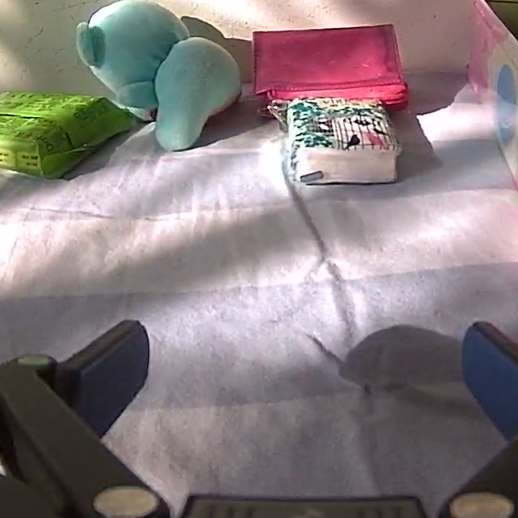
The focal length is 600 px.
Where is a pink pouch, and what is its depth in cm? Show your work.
Location: (298, 63)
Edge pixels: (254, 71), (400, 66)
Apparent size = √((400 − 254)² + (71 − 66)²) = 146 px
Actual size ≈ 9.6 cm
Distance = focal length × actual size / apparent size = 600 × 9.6 / 146 = 39.5 cm
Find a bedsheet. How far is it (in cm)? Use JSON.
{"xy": [307, 318], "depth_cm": 23.4}
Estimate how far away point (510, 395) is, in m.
0.11
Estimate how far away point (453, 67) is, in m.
0.48
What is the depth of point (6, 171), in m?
0.35
